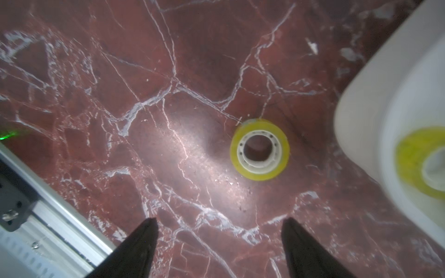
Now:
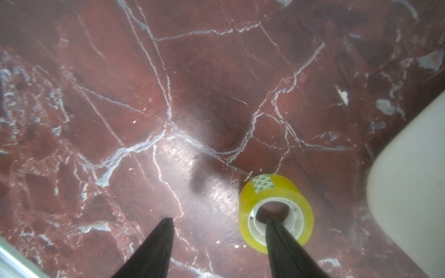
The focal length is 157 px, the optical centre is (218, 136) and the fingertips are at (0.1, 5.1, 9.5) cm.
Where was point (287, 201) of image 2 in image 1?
[268, 134]
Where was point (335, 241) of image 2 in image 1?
[313, 176]
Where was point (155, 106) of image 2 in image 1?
[163, 65]
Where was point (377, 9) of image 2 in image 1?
out of view
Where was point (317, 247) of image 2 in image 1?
[298, 181]
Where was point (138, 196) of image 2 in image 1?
[152, 143]
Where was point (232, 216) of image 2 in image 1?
[227, 156]
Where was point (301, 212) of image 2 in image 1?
[279, 143]
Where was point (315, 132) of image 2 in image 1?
[291, 80]
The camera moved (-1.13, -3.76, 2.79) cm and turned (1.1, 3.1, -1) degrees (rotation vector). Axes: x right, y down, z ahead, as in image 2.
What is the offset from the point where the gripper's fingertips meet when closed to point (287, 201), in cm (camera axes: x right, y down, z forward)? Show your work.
In image 1: (268, 134)
Lens distortion: small
With the camera's turn undone = (268, 134) rotated by (-1.1, -3.1, 1) degrees = (259, 138)
Disparity in y = 138 - 201 = -63 px
Pixels from centre = 138 - 136 = 2 px
Depth = (focal length · move down - pixels from centre · move ahead) / disparity = (157 · (-3.76) - 2 · 2.79) / (-63) = (-590.32 - 5.58) / (-63) = -595.9 / (-63) = 9.5 cm
Right of the camera ≈ 4.2 cm
Down from the camera ≈ 3.7 cm
From the fingertips = (right, down, depth) - fingertips = (4.2, 3.7, 9.5) - (0.1, 5.1, 9.5) = (4.1, -1.4, 0.0) cm
Between the fingers? maybe
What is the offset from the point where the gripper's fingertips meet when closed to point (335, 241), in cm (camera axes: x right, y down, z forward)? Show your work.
In image 1: (313, 176)
Lens distortion: small
With the camera's turn undone = (313, 176) rotated by (-1.1, -3.1, 1) degrees = (301, 180)
Disparity in y = 180 - 241 = -61 px
Pixels from centre = 180 - 136 = 44 px
Depth = (focal length · move down - pixels from centre · move ahead) / disparity = (157 · (-3.76) - 44 · 2.79) / (-61) = (-590.32 - 122.76) / (-61) = -713.08 / (-61) = 11.7 cm
Right of the camera ≈ 8.7 cm
Down from the camera ≈ 7.4 cm
From the fingertips = (right, down, depth) - fingertips = (8.7, 7.4, 11.7) - (0.1, 5.1, 9.5) = (8.6, 2.3, 2.2) cm
Between the fingers? no
